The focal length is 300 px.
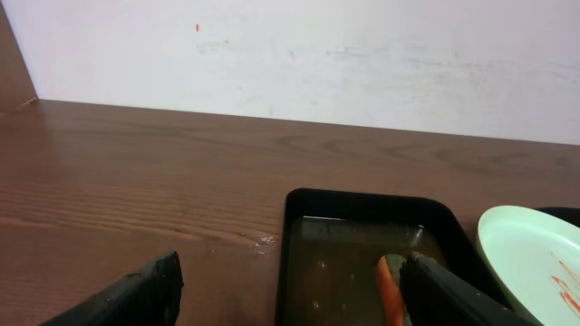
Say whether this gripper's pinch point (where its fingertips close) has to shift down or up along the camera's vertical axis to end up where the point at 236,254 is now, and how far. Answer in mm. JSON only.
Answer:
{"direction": "down", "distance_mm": 60}

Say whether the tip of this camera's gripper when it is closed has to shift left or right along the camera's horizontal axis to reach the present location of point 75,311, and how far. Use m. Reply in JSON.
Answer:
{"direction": "left", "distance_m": 0.042}

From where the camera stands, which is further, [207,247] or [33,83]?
[33,83]

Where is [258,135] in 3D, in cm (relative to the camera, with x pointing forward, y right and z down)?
(54.7, -6.3, -5.3)

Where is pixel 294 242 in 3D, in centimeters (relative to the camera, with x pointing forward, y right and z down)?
(32.4, 0.1, 8.6)

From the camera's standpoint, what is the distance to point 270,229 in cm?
34.1

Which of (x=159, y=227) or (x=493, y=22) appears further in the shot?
(x=493, y=22)

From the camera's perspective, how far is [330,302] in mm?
265

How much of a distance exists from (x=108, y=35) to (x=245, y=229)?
462mm

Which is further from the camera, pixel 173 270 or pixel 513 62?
pixel 513 62

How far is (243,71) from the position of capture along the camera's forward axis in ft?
1.834

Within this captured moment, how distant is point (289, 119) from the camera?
2.011ft

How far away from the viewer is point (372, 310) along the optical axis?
0.261 metres

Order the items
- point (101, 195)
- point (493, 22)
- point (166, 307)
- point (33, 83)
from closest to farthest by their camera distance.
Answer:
point (166, 307) → point (101, 195) → point (493, 22) → point (33, 83)

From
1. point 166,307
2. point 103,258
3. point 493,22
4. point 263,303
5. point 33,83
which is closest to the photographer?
point 166,307

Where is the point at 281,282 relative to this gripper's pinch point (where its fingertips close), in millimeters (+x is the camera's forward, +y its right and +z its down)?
(170, -9, 74)

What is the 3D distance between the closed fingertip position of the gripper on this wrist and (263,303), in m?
0.191

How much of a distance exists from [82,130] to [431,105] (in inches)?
25.67

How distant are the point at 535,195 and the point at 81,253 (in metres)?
0.602

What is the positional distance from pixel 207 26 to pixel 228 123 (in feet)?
0.580

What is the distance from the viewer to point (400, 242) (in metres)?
0.336

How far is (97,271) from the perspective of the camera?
0.905ft

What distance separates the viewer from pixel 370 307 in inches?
10.37

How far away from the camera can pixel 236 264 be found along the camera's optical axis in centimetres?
29.5

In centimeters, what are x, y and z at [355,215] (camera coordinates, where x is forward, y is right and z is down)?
(35.5, 7.6, 6.3)

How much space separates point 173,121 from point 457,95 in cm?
55.7

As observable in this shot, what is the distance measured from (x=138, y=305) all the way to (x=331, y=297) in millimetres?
229
